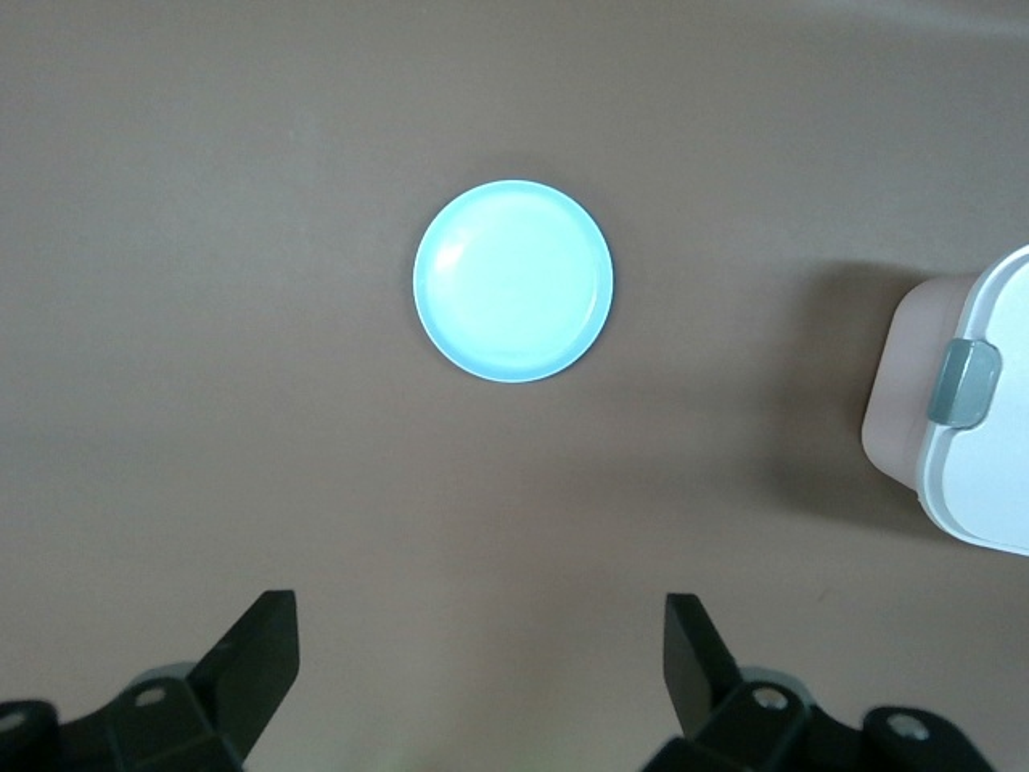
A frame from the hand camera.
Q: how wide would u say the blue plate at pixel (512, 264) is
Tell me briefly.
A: The width across the blue plate at pixel (512, 264) works out to 184 mm.
